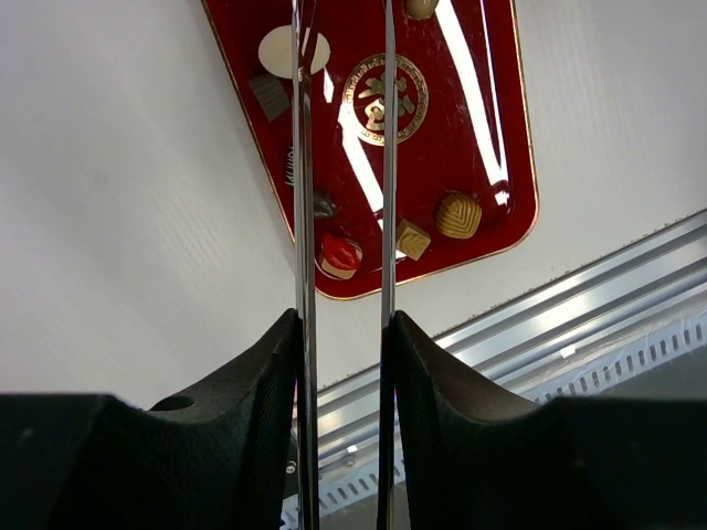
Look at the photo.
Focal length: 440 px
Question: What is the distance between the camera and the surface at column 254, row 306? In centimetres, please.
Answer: It's about 32.3 centimetres away.

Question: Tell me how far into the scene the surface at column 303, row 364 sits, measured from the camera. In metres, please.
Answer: Roughly 0.133 metres.

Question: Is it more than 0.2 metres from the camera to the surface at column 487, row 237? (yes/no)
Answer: yes

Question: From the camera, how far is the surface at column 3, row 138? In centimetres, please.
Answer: Depth: 26.1 centimetres.

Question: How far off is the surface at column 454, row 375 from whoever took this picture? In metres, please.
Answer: 0.090 metres from the camera.

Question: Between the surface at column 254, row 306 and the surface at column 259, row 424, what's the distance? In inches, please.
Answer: approx 10.1 inches

